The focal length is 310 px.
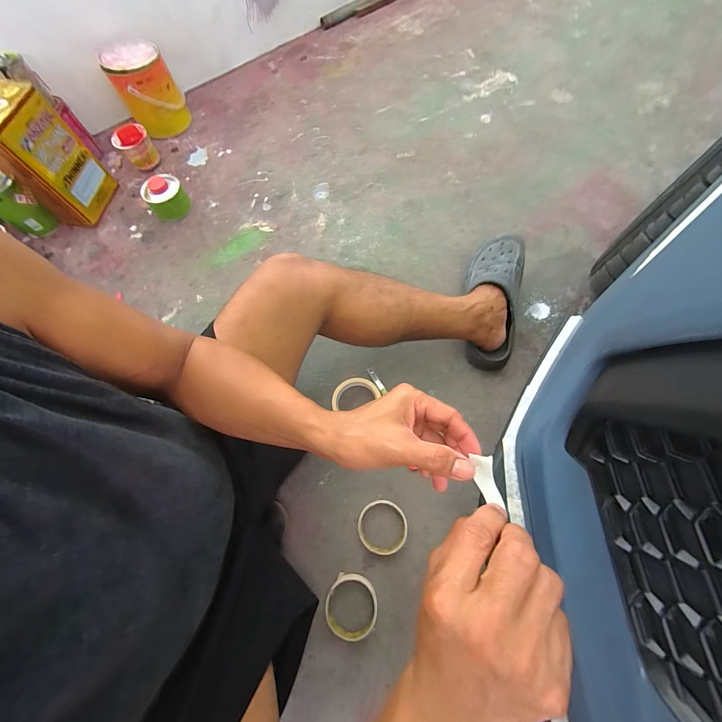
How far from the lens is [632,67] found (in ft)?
3.32

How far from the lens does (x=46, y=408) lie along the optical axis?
193 mm

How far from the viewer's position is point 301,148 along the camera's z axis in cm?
90.2

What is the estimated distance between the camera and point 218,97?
1.01 meters

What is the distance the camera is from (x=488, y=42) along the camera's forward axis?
1.04m

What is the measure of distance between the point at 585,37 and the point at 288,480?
167.6cm

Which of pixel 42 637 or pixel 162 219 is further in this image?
pixel 162 219

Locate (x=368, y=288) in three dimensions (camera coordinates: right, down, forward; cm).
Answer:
(1.2, -11.9, 50.9)

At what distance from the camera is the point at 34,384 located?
19.1 cm

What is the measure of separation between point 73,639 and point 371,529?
427 millimetres

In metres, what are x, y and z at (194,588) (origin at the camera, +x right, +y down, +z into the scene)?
(-0.174, 0.237, 0.324)

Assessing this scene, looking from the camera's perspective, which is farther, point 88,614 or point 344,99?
point 344,99

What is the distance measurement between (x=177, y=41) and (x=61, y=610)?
59.06 inches

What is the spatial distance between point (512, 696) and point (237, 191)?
104.6cm

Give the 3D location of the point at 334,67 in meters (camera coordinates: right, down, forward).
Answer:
(-0.087, -0.972, 1.026)

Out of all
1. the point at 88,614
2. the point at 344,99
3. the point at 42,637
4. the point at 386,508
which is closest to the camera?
the point at 42,637

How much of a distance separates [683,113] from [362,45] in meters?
1.02

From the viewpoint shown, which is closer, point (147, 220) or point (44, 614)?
point (44, 614)

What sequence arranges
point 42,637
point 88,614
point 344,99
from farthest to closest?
point 344,99 > point 88,614 > point 42,637

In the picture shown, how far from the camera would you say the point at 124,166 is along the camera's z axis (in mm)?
912

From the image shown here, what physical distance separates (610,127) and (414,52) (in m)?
0.65

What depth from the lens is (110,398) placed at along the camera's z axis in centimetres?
23.8

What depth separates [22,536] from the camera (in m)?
0.18
